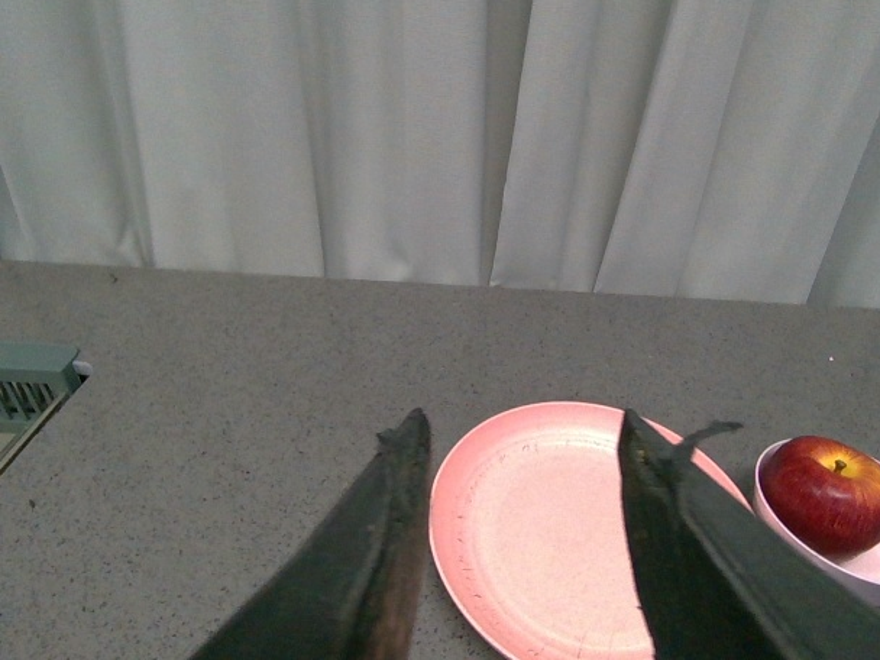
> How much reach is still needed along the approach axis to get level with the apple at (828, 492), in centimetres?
18.8cm.
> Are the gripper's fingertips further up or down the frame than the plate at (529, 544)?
Up.
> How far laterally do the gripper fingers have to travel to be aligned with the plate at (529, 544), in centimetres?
Right: 3.6cm.
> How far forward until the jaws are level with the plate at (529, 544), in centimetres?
18.7cm.
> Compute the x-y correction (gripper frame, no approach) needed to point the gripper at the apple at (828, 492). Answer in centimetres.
Right: 22.9cm and down: 21.6cm.
